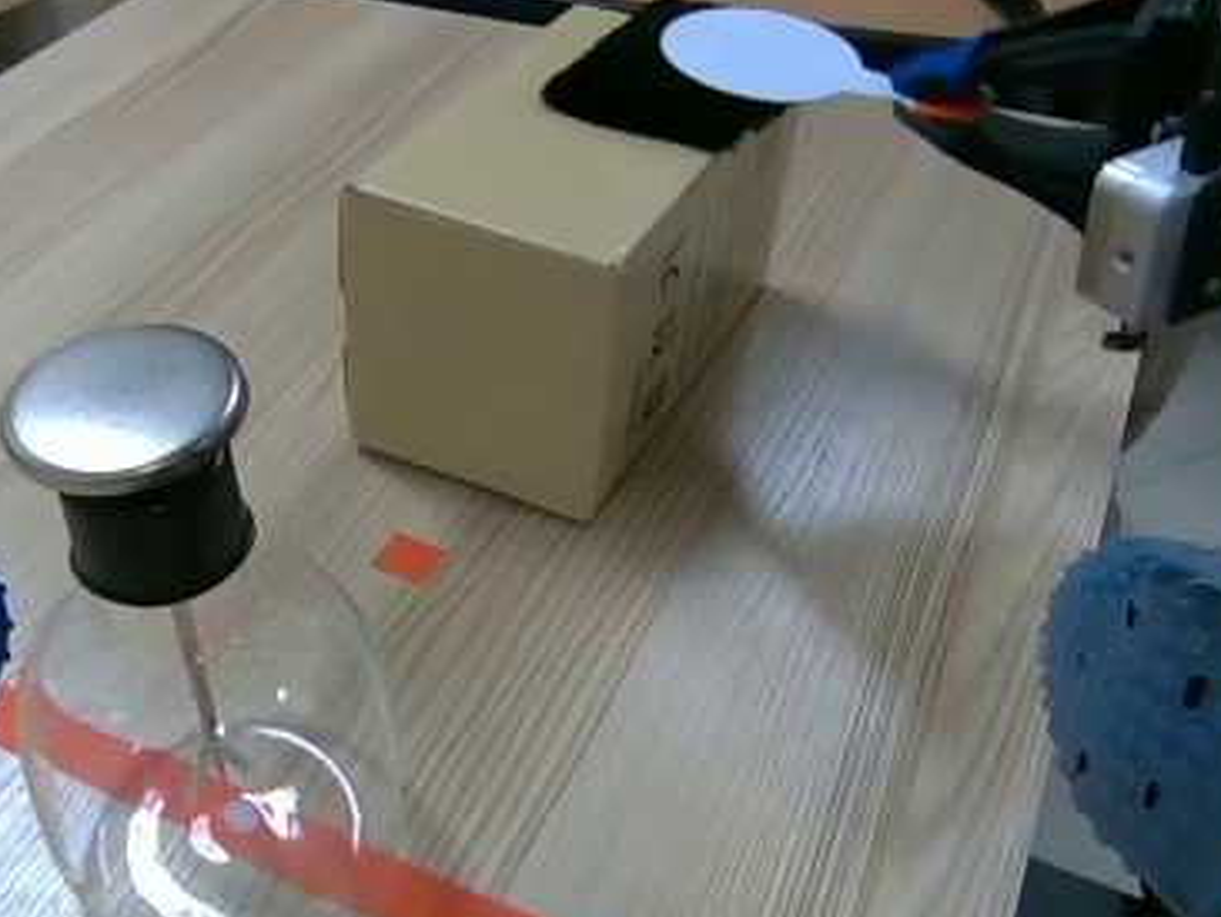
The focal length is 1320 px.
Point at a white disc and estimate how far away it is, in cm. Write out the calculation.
Location: (750, 51)
Edges: (660, 38), (881, 75)
Size in the image = √((881 − 660)² + (75 − 38)²) = 224 px
True size ≈ 7.8 cm
Depth = focal length × true size / size in the image = 1320 × 7.8 / 224 = 46.0 cm
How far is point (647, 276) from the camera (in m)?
0.406
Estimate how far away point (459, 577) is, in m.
0.438
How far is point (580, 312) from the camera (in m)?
0.398
